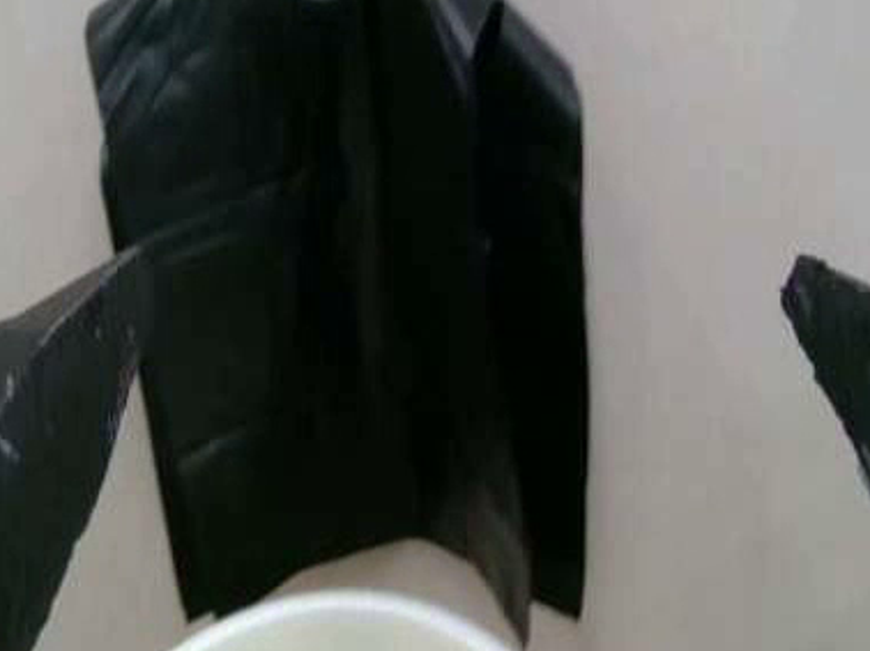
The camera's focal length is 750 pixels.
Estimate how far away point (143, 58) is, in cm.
42.8
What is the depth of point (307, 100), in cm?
44.1
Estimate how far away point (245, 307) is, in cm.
47.0
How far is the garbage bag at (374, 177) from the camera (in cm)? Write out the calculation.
True size ≈ 27.8 cm
Opposite edges: (107, 206), (581, 156)
Size in the image = √((581 - 107)² + (206 - 156)²) = 477 px
Depth = focal length × true size / size in the image = 750 × 27.8 / 477 = 43.7 cm
